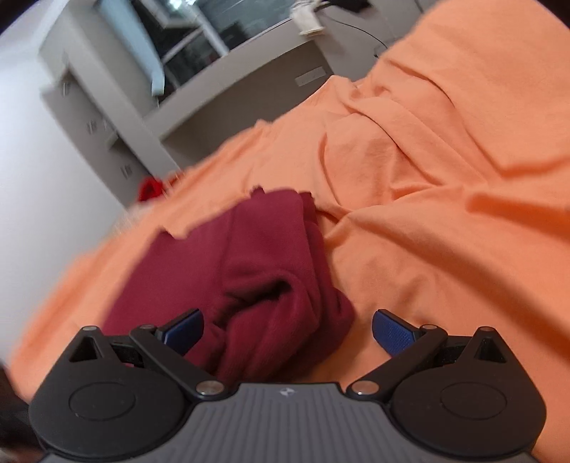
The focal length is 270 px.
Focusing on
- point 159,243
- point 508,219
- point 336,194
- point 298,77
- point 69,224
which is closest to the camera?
point 508,219

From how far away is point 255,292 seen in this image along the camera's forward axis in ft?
0.51

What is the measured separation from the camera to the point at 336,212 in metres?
0.23

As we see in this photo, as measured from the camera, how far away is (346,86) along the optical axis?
1.222ft

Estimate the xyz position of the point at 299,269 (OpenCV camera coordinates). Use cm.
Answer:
(0.5, 1.2, 15.8)

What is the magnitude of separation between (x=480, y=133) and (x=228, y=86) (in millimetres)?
1656

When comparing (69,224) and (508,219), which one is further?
(69,224)

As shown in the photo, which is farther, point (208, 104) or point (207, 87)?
point (208, 104)

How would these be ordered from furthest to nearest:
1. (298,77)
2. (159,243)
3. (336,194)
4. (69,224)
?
(298,77), (69,224), (159,243), (336,194)

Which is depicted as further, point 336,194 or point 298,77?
point 298,77

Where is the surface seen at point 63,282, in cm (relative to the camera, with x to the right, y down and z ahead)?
(-76.6, 11.7, 64.7)

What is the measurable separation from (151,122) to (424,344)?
2.08 m

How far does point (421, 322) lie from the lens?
129 millimetres

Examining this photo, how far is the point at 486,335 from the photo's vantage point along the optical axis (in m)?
0.07

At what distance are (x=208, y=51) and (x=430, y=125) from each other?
7.886ft

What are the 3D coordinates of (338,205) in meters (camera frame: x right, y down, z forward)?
(0.042, -0.038, 0.228)

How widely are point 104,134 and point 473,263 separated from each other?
254.6 cm

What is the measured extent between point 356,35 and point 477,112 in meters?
1.45

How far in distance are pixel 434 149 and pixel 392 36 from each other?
4.993 feet

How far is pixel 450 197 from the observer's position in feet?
0.54

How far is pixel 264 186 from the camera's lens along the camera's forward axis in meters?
0.34

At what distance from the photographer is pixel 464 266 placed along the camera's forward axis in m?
0.12

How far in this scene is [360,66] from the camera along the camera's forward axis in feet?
4.12
